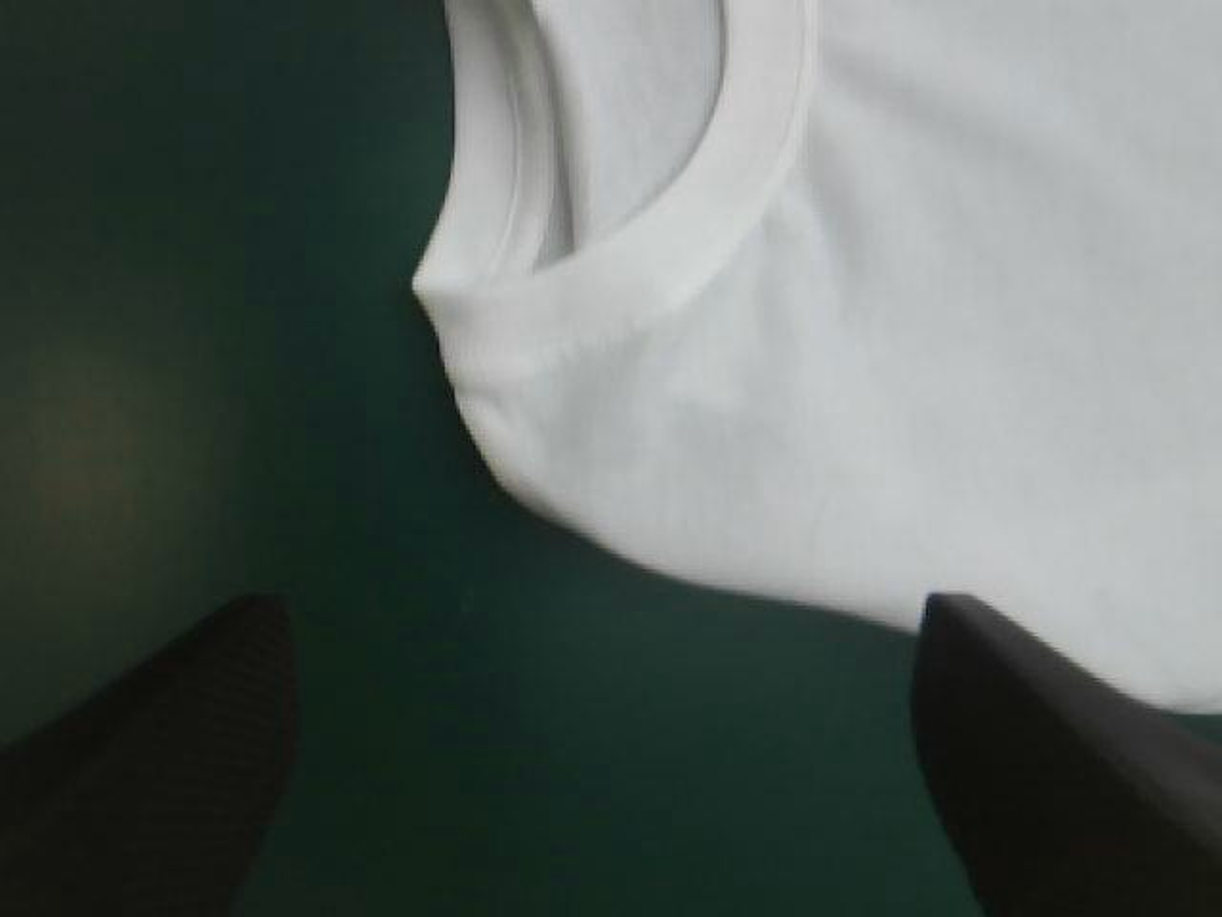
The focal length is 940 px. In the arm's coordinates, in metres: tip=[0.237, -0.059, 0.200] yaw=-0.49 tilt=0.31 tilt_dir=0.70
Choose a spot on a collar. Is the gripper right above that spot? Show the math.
Collar: pixel (707, 191)
Spot straight below the gripper: (553, 500)
Gap right in the picture ≈ 0.042 m
Gap up in the picture ≈ 0.077 m
Picture right, in the arm's axes = (cos(yaw), sin(yaw)) = (cos(-0.49), sin(-0.49)) = (0.882, -0.471)
Picture up, in the arm's axes = (-sin(yaw), cos(yaw)) = (0.471, 0.882)
Move = gap right * picture right + gap up * picture up = 0.042 * (0.882, -0.471) + 0.077 * (0.471, 0.882) = (0.073, 0.048) m
Goal = tip + move = (0.237, -0.059) + (0.073, 0.048) = (0.310, -0.011) m
Length of the move = sqrt(0.073^2 + 0.048^2) = 0.087 m
Lined up (within 0.02 m)? 0.087 >= 0.02, so no
